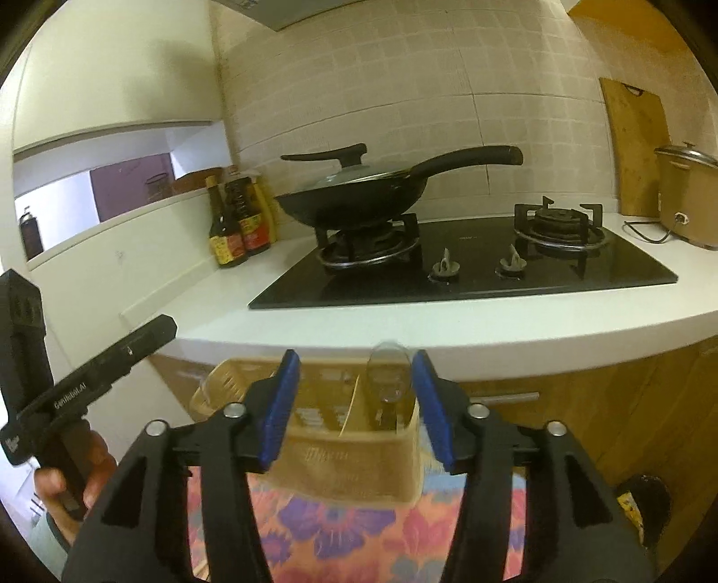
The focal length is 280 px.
Q1. depth of the spot at <299, 224>
Report lengths in centimetres.
A1. 89.3 cm

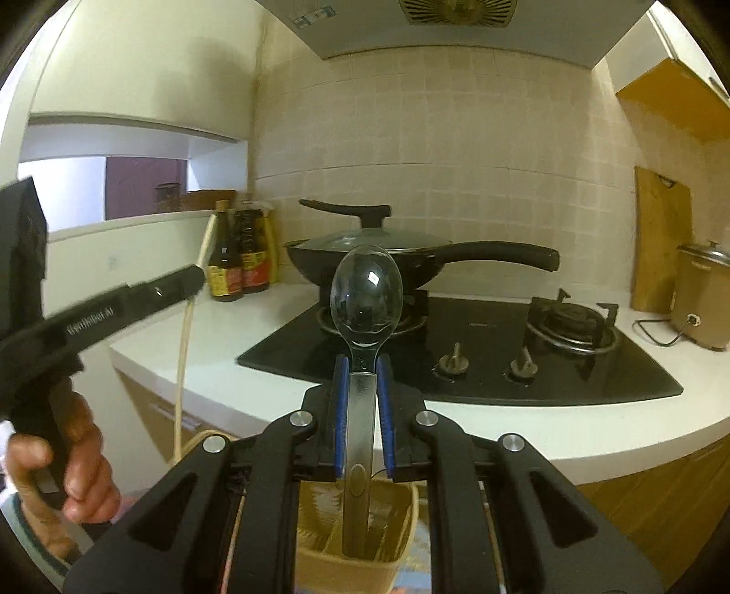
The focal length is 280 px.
Q2. depth of the spot at <326, 321>
Report lengths in centimetres.
A2. 53.2 cm

